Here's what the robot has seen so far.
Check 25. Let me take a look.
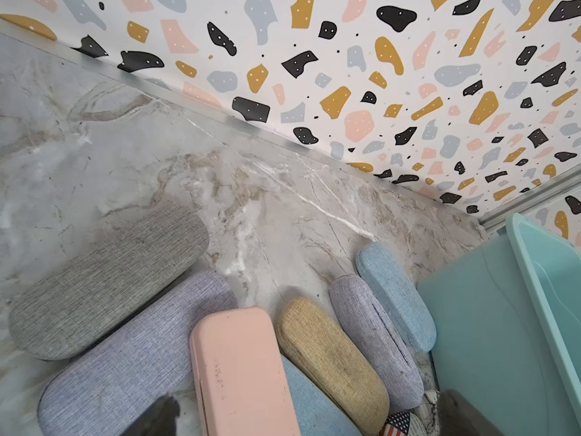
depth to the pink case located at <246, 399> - 23cm.
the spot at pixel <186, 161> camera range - 37cm.
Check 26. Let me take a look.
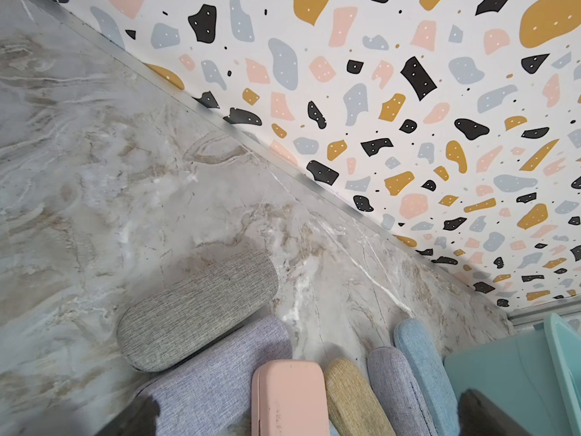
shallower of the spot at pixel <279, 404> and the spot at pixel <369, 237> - The spot at pixel <279, 404>.
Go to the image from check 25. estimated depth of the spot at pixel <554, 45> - 41cm.
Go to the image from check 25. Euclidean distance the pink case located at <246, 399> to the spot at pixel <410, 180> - 53cm.
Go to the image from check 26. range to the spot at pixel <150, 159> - 35cm.
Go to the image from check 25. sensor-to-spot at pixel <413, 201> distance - 61cm.
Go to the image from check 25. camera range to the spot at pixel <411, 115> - 50cm.
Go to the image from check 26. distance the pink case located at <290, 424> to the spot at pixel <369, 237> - 33cm.
